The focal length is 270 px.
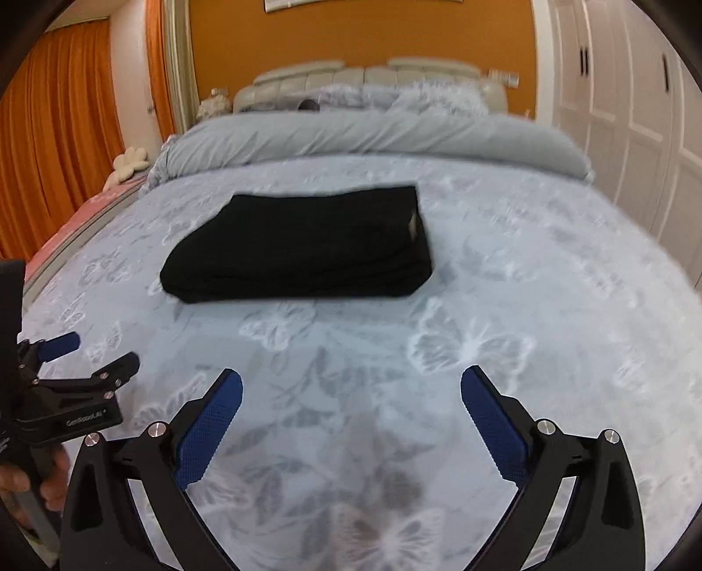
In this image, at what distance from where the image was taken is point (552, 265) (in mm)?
296

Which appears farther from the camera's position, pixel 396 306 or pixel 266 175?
pixel 266 175

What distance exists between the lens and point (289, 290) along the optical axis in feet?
0.900

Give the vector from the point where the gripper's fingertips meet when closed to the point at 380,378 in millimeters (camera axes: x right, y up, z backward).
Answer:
(21, -28, -77)

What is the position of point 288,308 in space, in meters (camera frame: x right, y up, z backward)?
(-0.065, -0.013, -0.274)

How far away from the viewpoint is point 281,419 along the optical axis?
7.22 inches

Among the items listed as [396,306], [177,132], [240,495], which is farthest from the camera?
[177,132]

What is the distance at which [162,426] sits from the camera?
6.3 cm

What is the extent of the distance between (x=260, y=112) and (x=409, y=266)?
1.286 m

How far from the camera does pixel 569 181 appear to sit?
618 millimetres

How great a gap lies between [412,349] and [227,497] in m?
0.189

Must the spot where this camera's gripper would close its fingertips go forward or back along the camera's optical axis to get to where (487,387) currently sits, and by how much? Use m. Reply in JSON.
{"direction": "back", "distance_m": 0.041}

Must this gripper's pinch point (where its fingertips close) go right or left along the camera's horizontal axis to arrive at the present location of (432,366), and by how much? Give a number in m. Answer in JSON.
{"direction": "right", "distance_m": 0.064}

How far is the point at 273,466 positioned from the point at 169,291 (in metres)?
0.246

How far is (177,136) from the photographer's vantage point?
3.086 ft

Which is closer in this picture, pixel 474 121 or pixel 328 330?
pixel 328 330

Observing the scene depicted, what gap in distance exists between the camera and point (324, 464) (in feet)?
0.516

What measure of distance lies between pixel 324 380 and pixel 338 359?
0.023 meters

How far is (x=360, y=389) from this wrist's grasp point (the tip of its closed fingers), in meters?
0.079

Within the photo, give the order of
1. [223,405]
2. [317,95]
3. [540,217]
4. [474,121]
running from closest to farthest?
[223,405]
[540,217]
[474,121]
[317,95]

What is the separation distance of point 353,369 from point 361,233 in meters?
0.133

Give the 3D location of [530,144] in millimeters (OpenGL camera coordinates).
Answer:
(559, 475, -622)

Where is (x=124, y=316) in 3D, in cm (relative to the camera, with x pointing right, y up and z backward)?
(-32.2, -3.0, -28.5)

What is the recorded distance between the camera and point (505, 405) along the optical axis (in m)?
0.076

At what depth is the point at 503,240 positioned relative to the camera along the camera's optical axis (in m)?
0.348

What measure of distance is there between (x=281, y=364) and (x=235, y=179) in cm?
71.1
